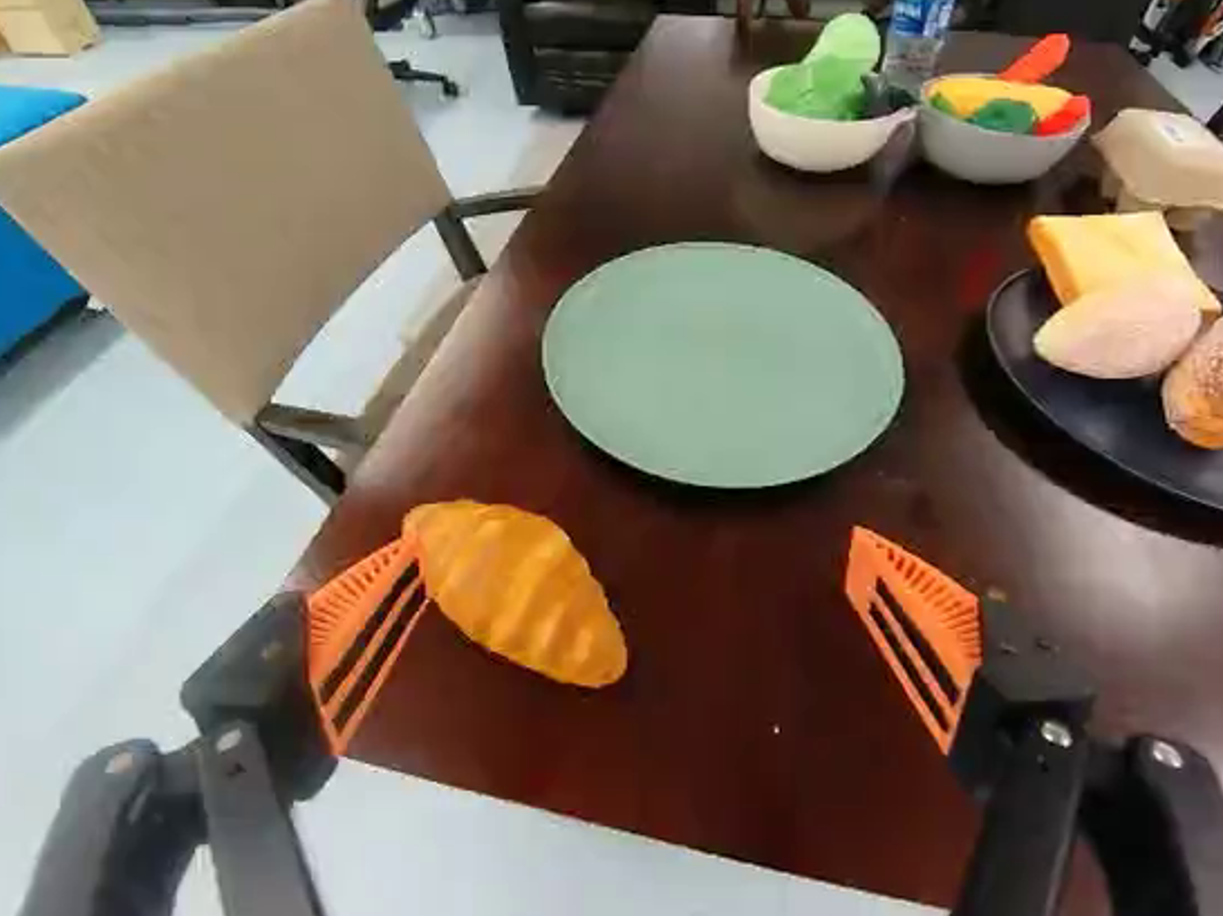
**Give me the width of the croissant at [505, 572], please.**
Something like 6.1 cm.

**How long is the croissant at [505, 572] from one end to the other?**
About 12.8 cm, I think.

